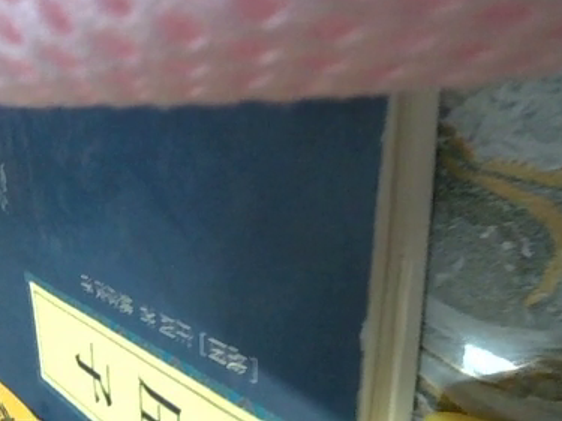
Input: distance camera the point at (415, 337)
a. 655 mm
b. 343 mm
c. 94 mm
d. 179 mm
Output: c
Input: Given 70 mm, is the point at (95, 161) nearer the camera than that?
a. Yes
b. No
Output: b
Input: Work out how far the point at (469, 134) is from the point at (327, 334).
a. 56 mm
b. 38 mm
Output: b
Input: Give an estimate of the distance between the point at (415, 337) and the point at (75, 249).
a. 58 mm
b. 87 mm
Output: b
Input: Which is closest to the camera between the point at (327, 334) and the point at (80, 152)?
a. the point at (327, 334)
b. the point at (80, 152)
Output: a
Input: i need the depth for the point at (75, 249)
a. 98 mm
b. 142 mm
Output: b
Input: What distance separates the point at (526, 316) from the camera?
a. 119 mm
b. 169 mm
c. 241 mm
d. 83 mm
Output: d
